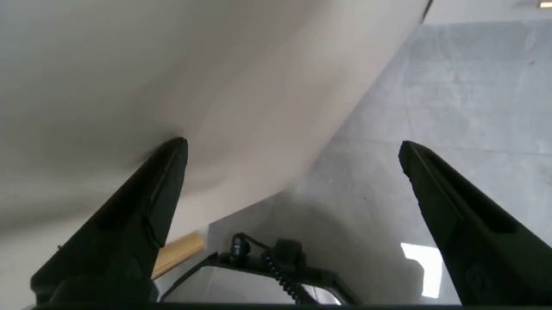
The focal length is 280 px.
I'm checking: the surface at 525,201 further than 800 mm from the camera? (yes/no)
no
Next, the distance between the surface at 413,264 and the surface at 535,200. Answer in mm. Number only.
259
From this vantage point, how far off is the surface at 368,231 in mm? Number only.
631
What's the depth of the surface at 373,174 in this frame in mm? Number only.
626
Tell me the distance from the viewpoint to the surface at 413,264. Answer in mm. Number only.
599
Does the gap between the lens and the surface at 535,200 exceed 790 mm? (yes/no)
no
